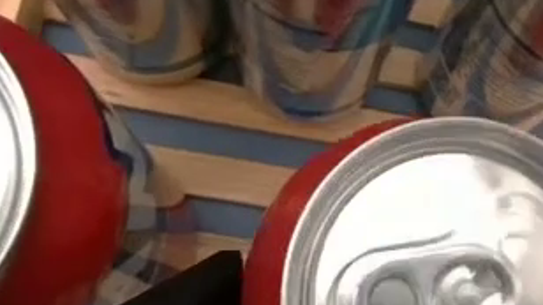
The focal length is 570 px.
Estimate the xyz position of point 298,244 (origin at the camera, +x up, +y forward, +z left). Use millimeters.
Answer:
(-12, 77, -4)

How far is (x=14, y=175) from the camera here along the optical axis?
79 millimetres

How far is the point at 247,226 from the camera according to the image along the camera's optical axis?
7.68 inches

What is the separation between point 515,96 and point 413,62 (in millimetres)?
55

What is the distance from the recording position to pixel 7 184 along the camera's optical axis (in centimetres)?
7.9

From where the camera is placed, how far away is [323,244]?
0.253 ft

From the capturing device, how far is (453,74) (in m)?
0.18

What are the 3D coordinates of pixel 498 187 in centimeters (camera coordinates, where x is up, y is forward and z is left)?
(-0.5, 7.7, -3.2)

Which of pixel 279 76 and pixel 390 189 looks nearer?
pixel 390 189

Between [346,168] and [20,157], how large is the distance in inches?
1.67

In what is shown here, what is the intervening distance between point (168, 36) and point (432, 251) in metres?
0.12

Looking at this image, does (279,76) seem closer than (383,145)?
No

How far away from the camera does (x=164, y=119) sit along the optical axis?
0.20m

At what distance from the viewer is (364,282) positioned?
75 millimetres

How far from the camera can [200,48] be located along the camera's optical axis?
0.19 metres

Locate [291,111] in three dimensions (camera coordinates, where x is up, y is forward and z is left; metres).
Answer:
(0.013, 0.190, -0.007)

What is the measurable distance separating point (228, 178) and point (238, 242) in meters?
0.02

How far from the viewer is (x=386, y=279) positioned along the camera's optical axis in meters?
0.07

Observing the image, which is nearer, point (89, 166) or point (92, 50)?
point (89, 166)

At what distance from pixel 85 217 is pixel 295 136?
0.12 m

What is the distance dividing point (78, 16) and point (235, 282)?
0.337ft
